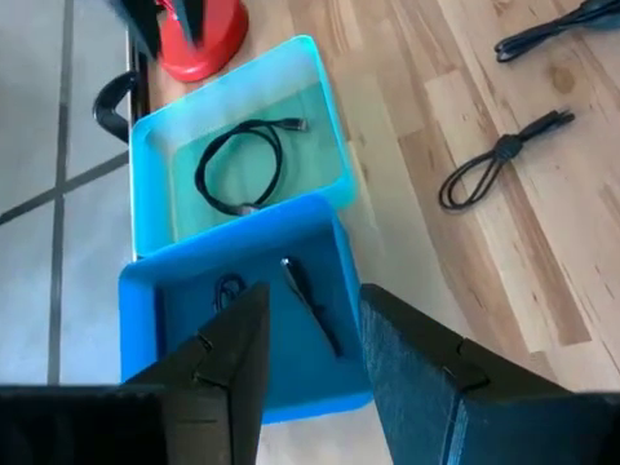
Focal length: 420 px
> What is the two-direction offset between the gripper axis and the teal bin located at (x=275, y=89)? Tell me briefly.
Move 2.1 centimeters to the left and 5.0 centimeters up.
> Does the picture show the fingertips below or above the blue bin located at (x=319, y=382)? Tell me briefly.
The fingertips appear above the blue bin located at (x=319, y=382) in the picture.
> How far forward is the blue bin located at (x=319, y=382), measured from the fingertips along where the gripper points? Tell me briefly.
Looks like 23.1 centimeters.
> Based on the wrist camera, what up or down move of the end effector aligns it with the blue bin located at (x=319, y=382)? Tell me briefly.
I'd say 21.2 centimeters down.
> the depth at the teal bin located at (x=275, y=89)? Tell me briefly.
Looks like 51.2 centimeters.
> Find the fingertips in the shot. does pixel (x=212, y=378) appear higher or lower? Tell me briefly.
Pixel (x=212, y=378) is lower in the shot.
